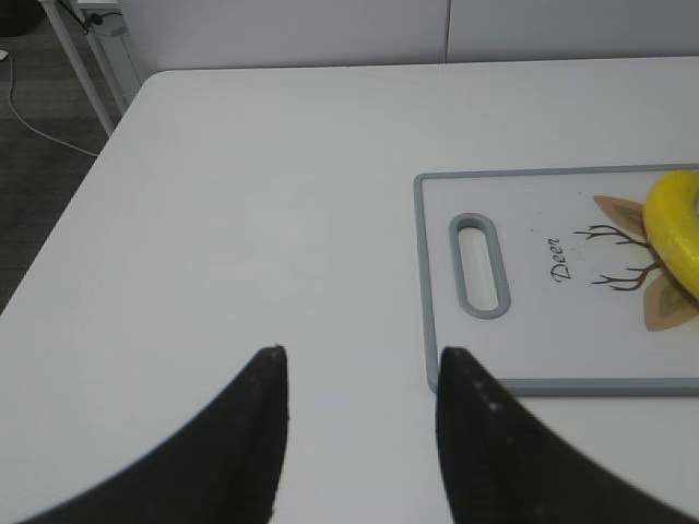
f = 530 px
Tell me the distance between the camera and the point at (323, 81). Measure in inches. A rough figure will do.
That's 26 inches.
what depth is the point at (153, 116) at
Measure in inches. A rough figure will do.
Roughly 25 inches from the viewpoint.
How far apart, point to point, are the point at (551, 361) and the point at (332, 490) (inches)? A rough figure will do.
Around 7 inches.
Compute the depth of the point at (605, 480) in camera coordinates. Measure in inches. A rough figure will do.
I'd say 3 inches.
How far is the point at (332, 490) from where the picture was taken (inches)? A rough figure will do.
I'd say 13 inches.
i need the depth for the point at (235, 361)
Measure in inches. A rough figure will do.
It's roughly 16 inches from the lens.
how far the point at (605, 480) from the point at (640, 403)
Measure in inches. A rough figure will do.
The distance is about 13 inches.
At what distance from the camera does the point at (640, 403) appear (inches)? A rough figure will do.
I'd estimate 14 inches.
